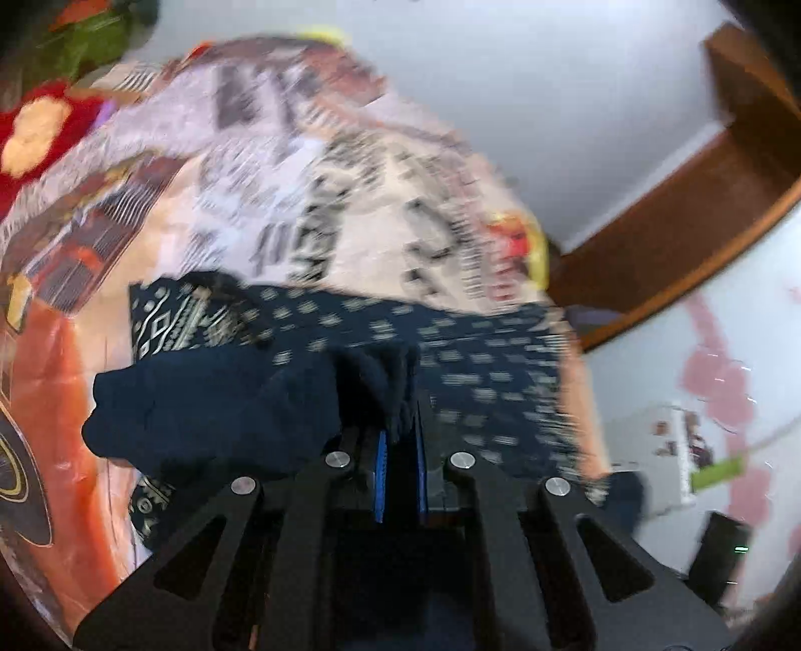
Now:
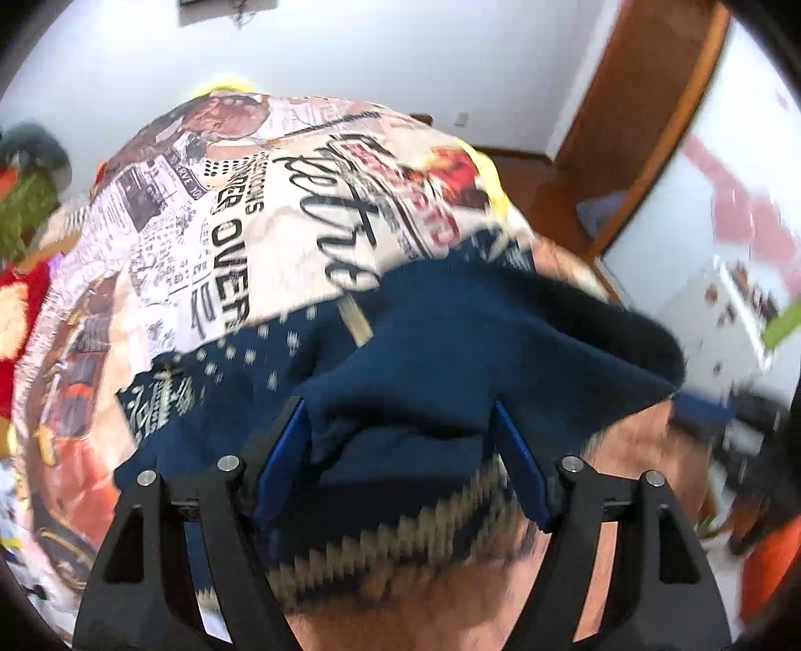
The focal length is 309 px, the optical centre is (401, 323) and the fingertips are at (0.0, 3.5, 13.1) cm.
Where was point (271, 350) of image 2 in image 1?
[354, 325]
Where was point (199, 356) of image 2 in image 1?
[266, 295]
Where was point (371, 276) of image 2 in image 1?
[442, 301]
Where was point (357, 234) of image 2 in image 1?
[441, 257]
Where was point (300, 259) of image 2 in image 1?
[386, 251]
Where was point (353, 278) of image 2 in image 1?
[425, 293]
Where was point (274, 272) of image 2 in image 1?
[360, 250]
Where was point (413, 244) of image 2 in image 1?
[476, 288]
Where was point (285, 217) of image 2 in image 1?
[389, 205]
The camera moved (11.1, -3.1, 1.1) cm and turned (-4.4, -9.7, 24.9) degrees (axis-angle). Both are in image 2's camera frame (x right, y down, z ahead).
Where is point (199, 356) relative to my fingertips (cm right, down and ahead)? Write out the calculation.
In image 1: (266, 295)
Lens distortion: too large to triangulate
Depth by eye: about 23.4 cm
Right of the camera: about -18.2 cm
Down from the camera: about 3.0 cm
Offset = (right, down, depth) - fingertips = (-18.2, 3.0, 23.4) - (0.0, 3.5, 13.1) = (-18.2, -0.5, 10.3) cm
Between the fingers? no
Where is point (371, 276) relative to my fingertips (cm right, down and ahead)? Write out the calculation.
In image 1: (442, 301)
Lens distortion: small
Without the rotation = (442, 301) rotated by (4.4, 9.7, -24.9) degrees = (477, 249)
Parallax in x = 477 - 371 = 106 px
Pixels from centre = 477 - 401 = 76 px
Depth = (focal length * move right - pixels from centre * move ahead) / parallax = (309 * 11.1 - 76 * 1.1) / 106 = (3429.9 - 83.6) / 106 = 3346.3 / 106 = 31.6 cm
Right of the camera = (x - centre x) * depth / focal length = (371 - 401) * 31.6 / 309 = -3.1 cm
Down from the camera = (y - centre y) * depth / focal length = (276 - 323) * 31.6 / 309 = -4.8 cm
Offset = (right, down, depth) - fingertips = (-3.1, -4.8, 31.6) - (0.0, 3.5, 13.1) = (-3.1, -8.3, 18.5) cm
Between the fingers? no
